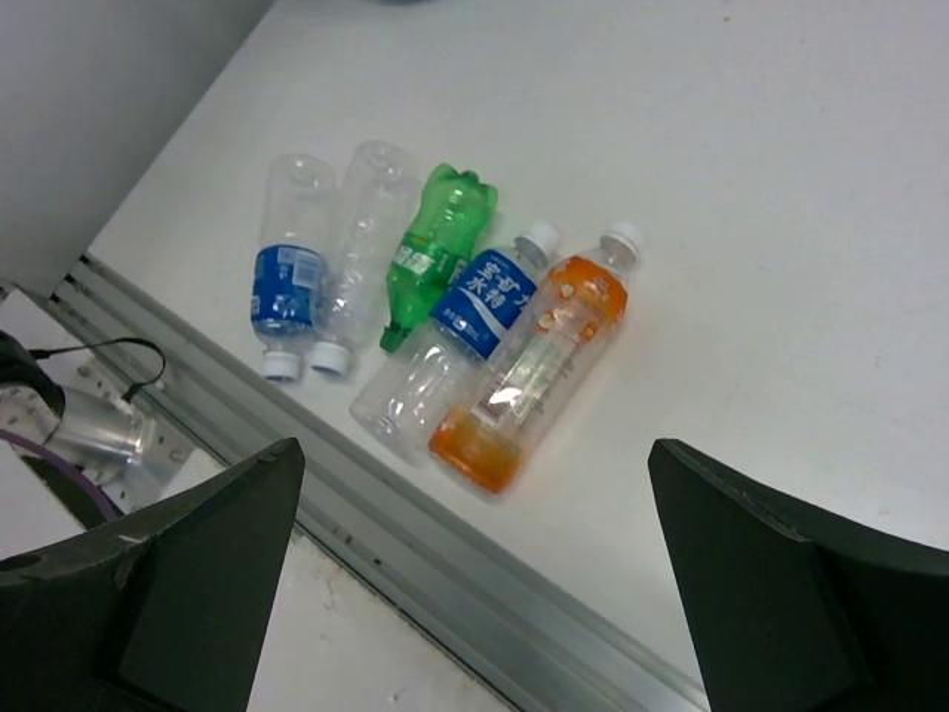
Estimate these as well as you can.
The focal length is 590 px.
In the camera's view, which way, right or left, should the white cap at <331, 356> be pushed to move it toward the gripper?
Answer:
right
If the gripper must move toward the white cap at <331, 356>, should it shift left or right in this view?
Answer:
left
